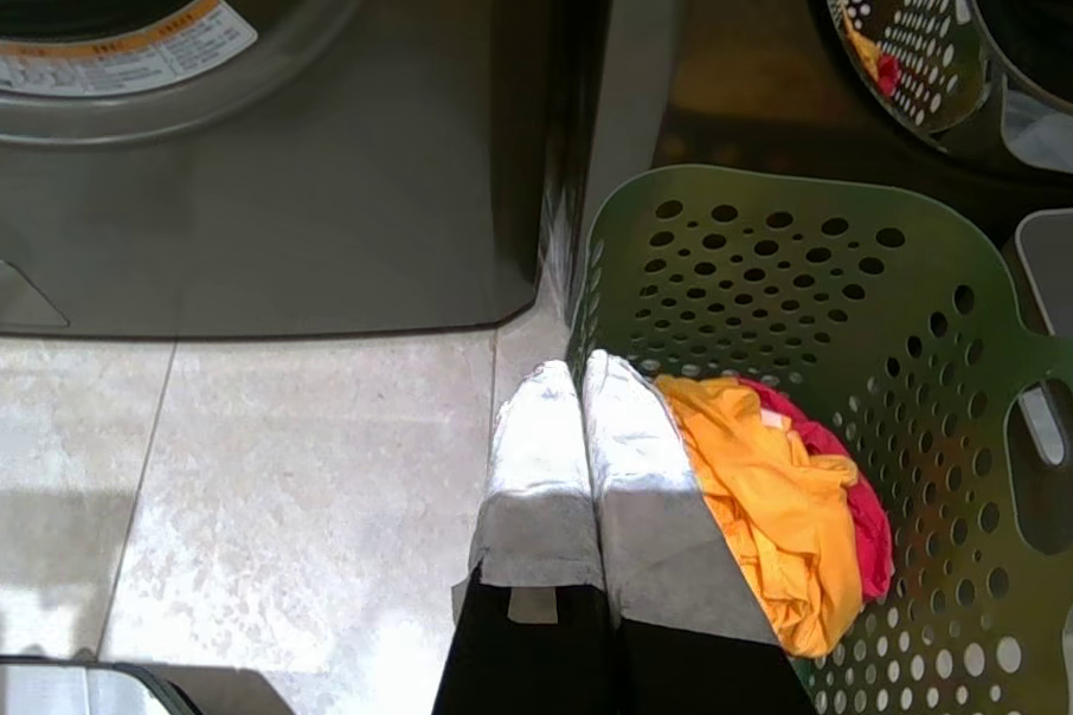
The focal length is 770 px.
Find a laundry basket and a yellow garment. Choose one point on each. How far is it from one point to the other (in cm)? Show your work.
Laundry basket: at (821, 288), depth ~ 59.8 cm
Yellow garment: at (773, 485), depth ~ 52.3 cm
Difference in the image plane ~ 16.0 cm
Depth difference = 59.8 - 52.3 = 7.5 cm
Distance = sqrt(difference in the image plane**2 + depth difference**2) = sqrt(16.0**2 + 7.5**2) = 17.7 cm
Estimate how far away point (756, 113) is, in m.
0.51
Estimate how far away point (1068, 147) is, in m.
0.50
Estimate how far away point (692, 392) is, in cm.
58.7
